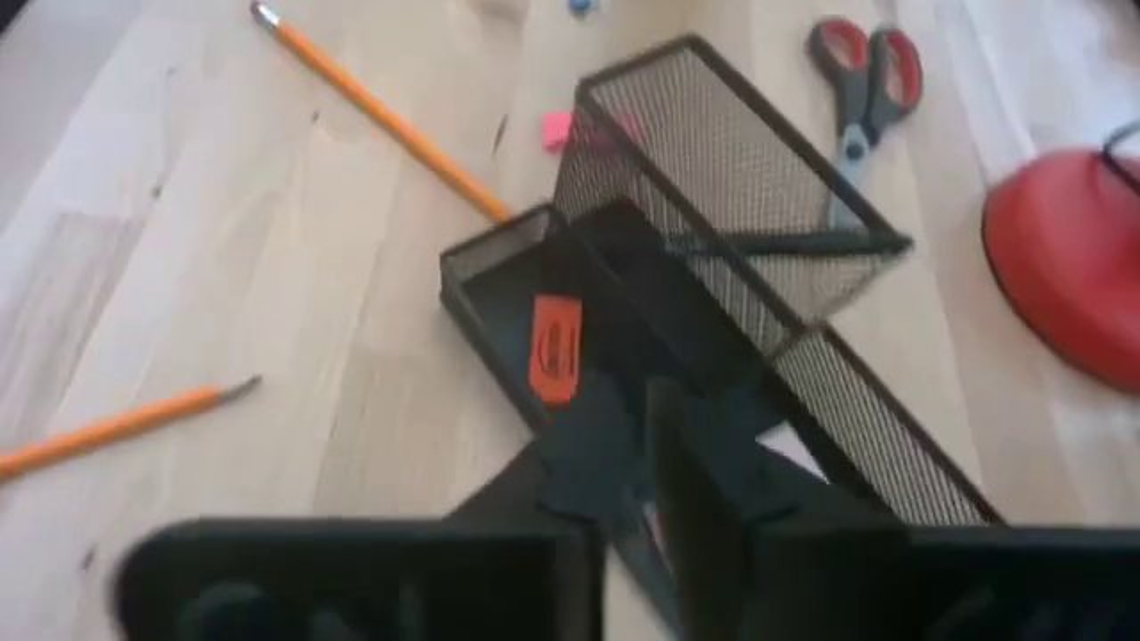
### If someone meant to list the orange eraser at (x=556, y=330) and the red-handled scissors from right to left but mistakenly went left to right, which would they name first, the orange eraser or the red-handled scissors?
The orange eraser.

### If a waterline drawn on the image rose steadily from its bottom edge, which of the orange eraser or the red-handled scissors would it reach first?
The orange eraser.

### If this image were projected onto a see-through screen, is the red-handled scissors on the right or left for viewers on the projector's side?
Right.

